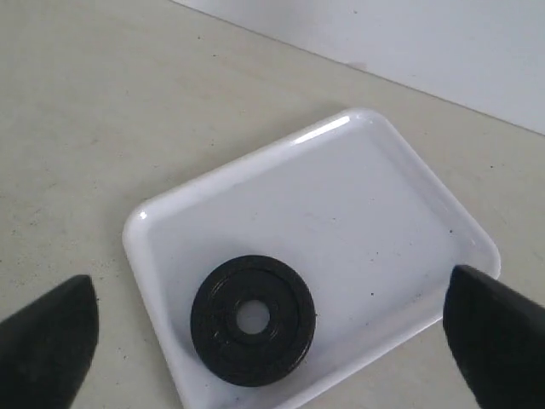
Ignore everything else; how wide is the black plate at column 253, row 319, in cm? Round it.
Roughly 9cm.
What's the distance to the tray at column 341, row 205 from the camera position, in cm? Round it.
Roughly 38cm.
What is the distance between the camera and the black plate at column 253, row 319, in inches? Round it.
Roughly 13in.
